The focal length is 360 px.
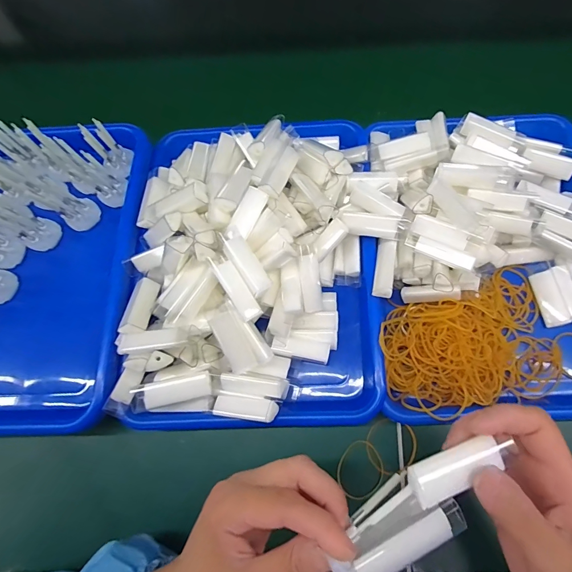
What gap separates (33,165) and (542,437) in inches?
21.98

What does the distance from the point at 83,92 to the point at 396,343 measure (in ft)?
5.79

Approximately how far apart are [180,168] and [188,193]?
5.2 cm

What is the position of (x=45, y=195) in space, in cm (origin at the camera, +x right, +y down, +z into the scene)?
(-26.9, -10.3, 45.0)

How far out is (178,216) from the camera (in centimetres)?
36.0

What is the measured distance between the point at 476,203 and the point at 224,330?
0.872ft

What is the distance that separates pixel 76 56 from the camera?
60.50 inches

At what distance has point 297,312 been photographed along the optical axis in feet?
1.12

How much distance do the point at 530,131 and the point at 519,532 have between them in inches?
16.05

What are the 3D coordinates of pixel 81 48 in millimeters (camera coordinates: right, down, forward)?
(-768, -915, 1502)

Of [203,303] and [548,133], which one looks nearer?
[203,303]

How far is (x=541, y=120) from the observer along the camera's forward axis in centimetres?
37.1

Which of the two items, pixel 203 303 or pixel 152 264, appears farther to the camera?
pixel 152 264

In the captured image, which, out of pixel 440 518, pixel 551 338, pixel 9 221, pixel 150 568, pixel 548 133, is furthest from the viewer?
pixel 9 221

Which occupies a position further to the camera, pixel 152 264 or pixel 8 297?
pixel 8 297

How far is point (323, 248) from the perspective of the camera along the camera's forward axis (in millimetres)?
351

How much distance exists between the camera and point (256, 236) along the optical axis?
343mm

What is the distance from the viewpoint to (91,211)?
429 millimetres

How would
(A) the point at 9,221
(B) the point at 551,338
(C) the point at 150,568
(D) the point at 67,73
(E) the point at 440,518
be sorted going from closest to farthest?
1. (E) the point at 440,518
2. (C) the point at 150,568
3. (B) the point at 551,338
4. (A) the point at 9,221
5. (D) the point at 67,73

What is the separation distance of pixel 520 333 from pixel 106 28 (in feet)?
5.43

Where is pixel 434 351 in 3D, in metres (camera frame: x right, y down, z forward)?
(0.137, 0.060, 0.309)

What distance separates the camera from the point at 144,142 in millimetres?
440

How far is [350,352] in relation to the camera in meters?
0.35
